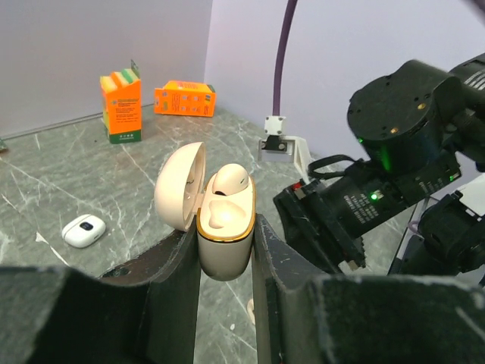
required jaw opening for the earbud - 15 mm
